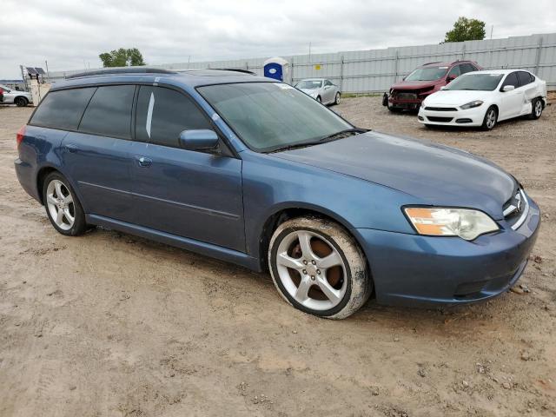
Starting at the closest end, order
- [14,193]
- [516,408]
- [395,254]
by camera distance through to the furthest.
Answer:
[516,408] → [395,254] → [14,193]

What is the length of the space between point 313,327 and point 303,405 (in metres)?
0.72

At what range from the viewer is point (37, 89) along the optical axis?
25062 mm

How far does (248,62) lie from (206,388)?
100 feet

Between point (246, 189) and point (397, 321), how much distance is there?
1.36 metres

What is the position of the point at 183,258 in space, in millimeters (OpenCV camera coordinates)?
(-868, 460, 4180)

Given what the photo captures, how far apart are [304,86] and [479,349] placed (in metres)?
18.0

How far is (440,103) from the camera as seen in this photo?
36.9 feet

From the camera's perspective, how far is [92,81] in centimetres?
442

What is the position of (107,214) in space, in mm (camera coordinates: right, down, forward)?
(-1592, 53, 4230)

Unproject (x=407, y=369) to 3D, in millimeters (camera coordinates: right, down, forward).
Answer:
(730, 912, 2568)

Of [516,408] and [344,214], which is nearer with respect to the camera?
[516,408]

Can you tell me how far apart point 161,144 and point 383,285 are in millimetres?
2061

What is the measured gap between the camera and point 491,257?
2561 millimetres

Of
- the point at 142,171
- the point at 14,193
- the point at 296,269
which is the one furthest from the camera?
the point at 14,193

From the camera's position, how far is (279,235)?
311 cm

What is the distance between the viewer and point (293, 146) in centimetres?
338

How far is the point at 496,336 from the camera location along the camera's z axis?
2.83 m

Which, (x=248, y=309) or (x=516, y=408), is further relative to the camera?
(x=248, y=309)

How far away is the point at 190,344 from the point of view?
2855mm

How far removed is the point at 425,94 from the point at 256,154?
492 inches

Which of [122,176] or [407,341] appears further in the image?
[122,176]

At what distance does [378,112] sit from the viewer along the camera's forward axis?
53.7 ft
